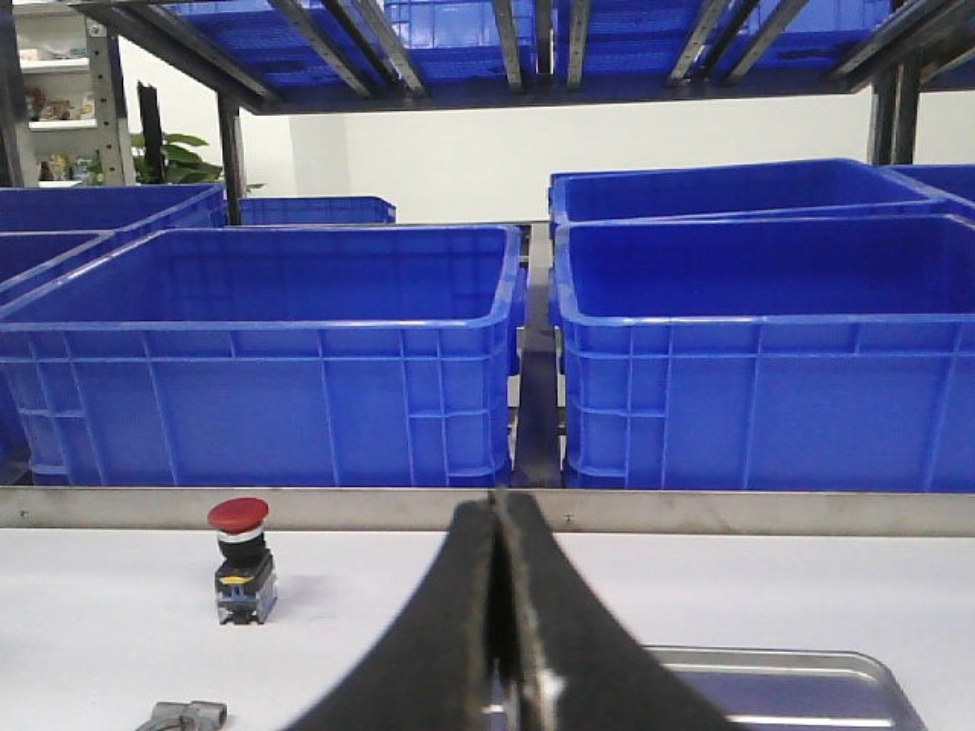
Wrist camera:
Would the hand remain short of the tray at x=823, y=676 following a 40 cm forward move along its axis? Answer: No.
For the fingers to point straight at the tray at x=823, y=676, how much horizontal and vertical travel is needed? Answer: Right by 18.5 cm, down by 25.0 cm.
